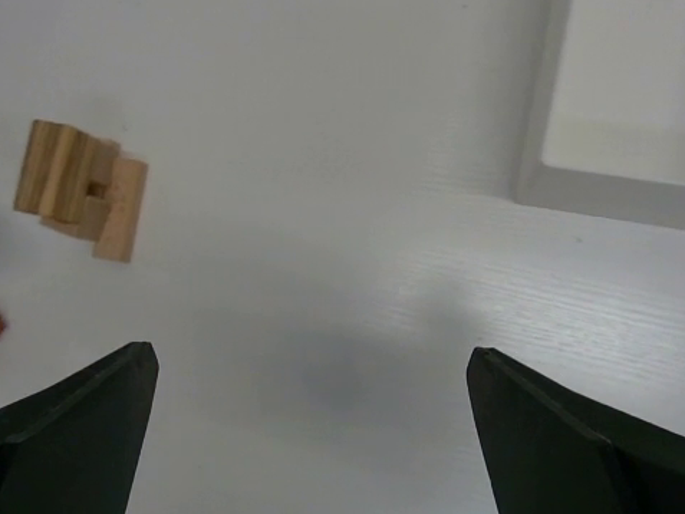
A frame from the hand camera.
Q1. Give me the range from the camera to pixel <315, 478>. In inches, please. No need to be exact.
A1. 15

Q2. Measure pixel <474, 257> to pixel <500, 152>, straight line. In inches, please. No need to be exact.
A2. 3

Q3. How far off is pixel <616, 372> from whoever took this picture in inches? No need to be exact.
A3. 14

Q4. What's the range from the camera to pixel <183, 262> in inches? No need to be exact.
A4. 16

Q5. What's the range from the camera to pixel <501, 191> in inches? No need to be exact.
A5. 15

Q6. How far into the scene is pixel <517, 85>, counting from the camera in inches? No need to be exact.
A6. 15

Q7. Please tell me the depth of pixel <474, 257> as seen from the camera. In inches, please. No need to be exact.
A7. 15

